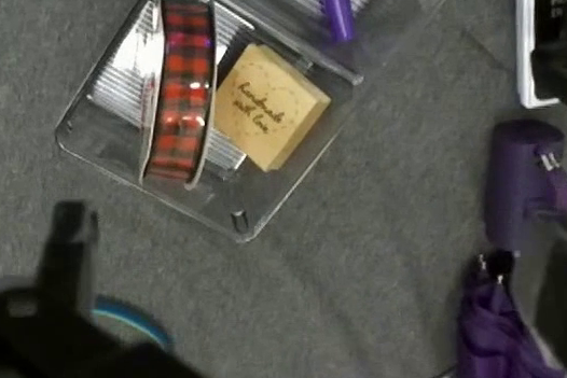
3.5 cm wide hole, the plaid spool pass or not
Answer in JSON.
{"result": true}
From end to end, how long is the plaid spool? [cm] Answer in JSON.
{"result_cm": 8.4}
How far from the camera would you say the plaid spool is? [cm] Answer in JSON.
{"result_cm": 36.5}
